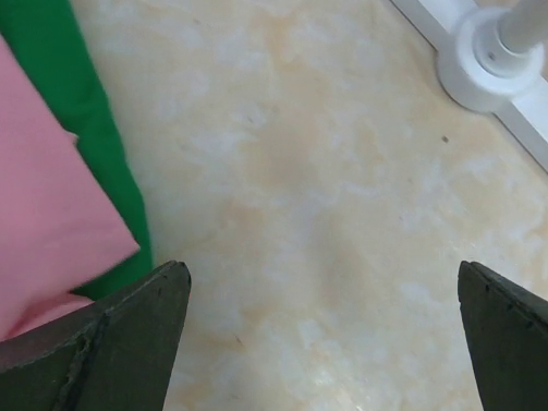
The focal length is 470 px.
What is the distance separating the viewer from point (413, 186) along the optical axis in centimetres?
28.0

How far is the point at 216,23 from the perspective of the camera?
0.955ft

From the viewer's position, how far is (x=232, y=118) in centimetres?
28.3

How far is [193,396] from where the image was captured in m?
0.26

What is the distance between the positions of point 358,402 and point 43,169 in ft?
0.68

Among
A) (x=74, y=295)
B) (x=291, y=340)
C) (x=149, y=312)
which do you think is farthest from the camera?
(x=291, y=340)

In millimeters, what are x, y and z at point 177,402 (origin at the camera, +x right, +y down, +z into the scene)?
(-52, 107, 259)

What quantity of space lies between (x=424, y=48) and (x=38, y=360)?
0.28 meters

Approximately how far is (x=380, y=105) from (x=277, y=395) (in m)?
0.18

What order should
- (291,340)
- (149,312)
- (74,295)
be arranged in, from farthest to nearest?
(291,340) > (74,295) > (149,312)

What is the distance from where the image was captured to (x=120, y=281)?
0.827 feet

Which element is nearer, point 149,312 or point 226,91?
point 149,312

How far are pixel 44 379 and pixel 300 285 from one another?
201 millimetres

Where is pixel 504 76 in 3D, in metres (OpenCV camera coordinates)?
(0.133, -0.074, 0.259)

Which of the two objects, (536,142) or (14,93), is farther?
(536,142)

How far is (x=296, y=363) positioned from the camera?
0.864ft

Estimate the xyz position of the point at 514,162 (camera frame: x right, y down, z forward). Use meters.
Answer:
(0.152, -0.027, 0.283)

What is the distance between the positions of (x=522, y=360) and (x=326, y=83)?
0.726 ft

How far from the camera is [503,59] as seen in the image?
0.25 m

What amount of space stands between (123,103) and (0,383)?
236mm

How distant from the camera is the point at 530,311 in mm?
96

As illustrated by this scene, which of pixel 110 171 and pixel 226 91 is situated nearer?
pixel 110 171

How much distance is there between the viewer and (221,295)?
0.27 meters
